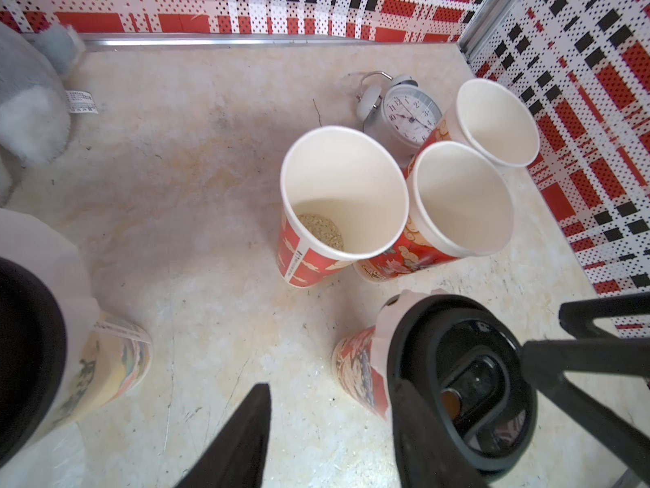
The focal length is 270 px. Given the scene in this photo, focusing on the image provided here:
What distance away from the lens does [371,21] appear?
503mm

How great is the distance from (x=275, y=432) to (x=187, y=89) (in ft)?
1.31

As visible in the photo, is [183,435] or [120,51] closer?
[183,435]

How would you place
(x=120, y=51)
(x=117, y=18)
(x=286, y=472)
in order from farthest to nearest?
(x=117, y=18)
(x=120, y=51)
(x=286, y=472)

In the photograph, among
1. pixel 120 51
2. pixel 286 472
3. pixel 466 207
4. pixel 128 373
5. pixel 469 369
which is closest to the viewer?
pixel 469 369

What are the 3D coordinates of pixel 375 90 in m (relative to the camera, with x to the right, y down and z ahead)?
(0.070, -0.199, 0.378)

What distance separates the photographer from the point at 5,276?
11.0cm

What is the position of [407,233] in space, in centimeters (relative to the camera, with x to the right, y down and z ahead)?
(6.5, -0.8, 21.4)

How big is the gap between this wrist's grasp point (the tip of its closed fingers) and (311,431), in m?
0.23

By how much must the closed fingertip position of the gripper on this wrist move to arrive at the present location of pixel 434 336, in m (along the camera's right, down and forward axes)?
(0.056, -0.004, 0.047)

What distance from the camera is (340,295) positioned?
33.2cm

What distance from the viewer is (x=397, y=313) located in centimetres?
16.7

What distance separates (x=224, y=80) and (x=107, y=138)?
0.16 metres

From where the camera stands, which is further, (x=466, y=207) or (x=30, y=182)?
(x=30, y=182)

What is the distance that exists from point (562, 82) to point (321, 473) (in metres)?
0.68

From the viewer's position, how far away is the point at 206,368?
0.27 meters

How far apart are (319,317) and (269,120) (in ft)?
0.85

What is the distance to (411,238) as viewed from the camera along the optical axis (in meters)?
0.21

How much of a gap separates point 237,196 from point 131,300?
0.15m

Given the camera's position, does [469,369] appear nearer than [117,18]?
Yes

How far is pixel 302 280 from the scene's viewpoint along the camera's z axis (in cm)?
27.2

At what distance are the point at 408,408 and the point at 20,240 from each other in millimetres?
173

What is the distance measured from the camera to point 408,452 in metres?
0.08

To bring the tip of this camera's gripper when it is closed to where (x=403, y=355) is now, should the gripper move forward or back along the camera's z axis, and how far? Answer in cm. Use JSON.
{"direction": "forward", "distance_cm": 5.4}

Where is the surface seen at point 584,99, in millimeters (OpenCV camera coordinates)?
(449, -234, 460)

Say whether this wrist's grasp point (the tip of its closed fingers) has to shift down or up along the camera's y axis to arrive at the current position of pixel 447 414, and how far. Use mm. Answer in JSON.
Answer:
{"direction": "down", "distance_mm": 24}

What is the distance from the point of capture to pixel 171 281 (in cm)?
28.9
